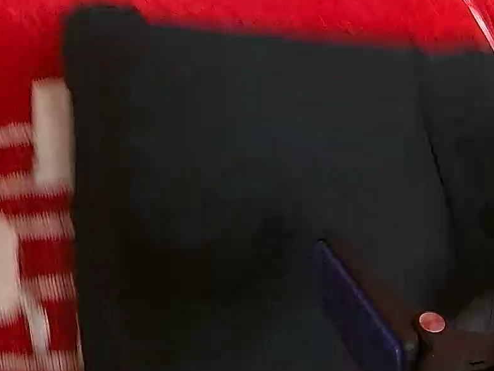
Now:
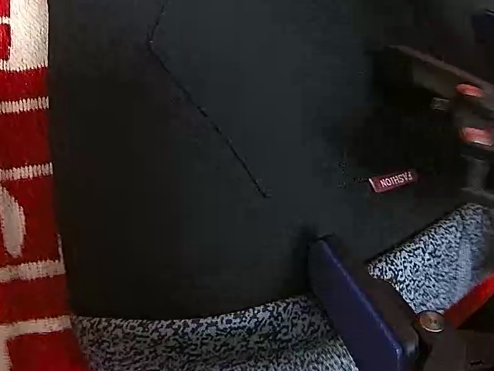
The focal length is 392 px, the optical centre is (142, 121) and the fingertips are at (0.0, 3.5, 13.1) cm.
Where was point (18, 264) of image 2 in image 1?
[43, 361]
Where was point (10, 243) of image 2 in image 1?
[37, 344]
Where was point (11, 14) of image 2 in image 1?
[35, 119]
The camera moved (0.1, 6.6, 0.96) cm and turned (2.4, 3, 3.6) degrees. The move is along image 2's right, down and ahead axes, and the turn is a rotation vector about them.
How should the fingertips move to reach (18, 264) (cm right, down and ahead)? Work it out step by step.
Match in image 1: (43, 361)
Lens distortion: too large to triangulate
Estimated depth ≈ 13.8 cm
Right of the camera ≈ -4.8 cm
Down from the camera ≈ 5.4 cm
From the fingertips = (right, down, depth) - fingertips = (-4.8, 5.4, 13.8) - (0.0, 3.5, 13.1) = (-4.8, 1.9, 0.7) cm
Would the fingertips close on that exact spot? no
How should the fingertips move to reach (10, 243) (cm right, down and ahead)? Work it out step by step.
Match in image 1: (37, 344)
Lens distortion: too large to triangulate
Estimated depth ≈ 14.0 cm
Right of the camera ≈ -5.1 cm
Down from the camera ≈ 4.7 cm
From the fingertips = (right, down, depth) - fingertips = (-5.1, 4.7, 14.0) - (0.0, 3.5, 13.1) = (-5.1, 1.2, 0.9) cm
Would the fingertips close on that exact spot? no
